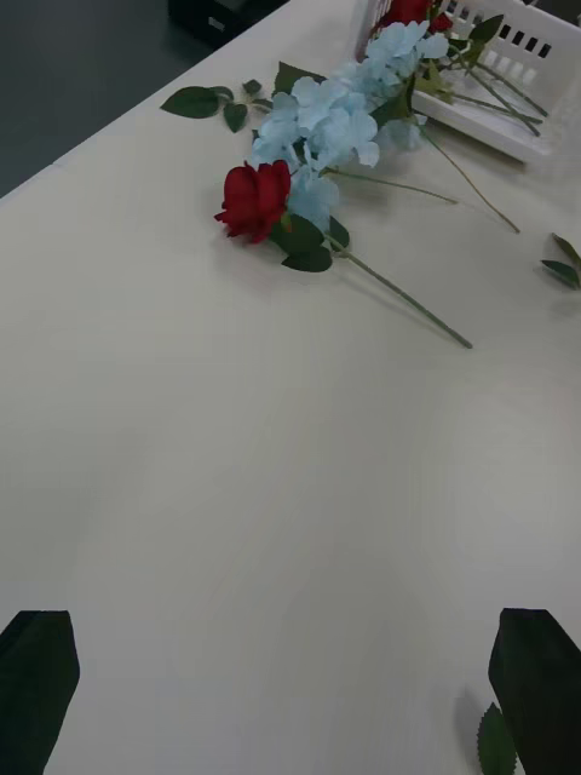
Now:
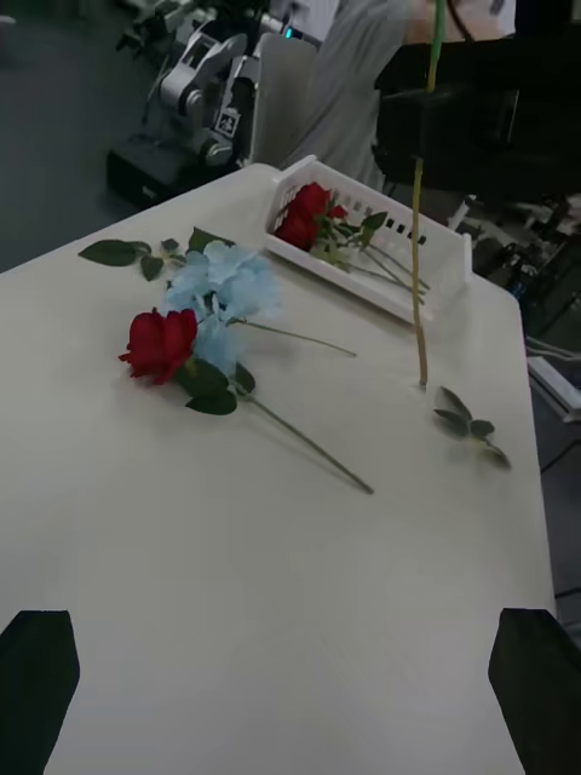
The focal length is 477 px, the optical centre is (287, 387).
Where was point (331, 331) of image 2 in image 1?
[429, 176]
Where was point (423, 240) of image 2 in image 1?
[545, 51]
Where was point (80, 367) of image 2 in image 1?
[178, 229]
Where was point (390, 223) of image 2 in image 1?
[505, 31]
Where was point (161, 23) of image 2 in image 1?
out of view
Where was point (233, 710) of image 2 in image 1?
[339, 529]
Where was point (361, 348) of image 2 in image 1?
[463, 194]
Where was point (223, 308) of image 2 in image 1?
[315, 156]
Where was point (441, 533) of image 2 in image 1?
[540, 388]
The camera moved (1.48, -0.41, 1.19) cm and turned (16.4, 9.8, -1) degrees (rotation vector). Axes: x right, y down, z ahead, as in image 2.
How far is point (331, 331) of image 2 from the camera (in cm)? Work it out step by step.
In image 1: (429, 176)
Lens distortion: small
With the camera's turn undone = (429, 176) rotated by (-16.4, -9.8, 1) degrees = (338, 331)
Disparity in x = 338 − 331 = 7 px, too small to triangulate
Estimated depth ≈ 72.7 cm
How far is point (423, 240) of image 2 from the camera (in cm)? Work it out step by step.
In image 1: (545, 51)
Lens distortion: too large to triangulate
Estimated depth ≈ 98.1 cm
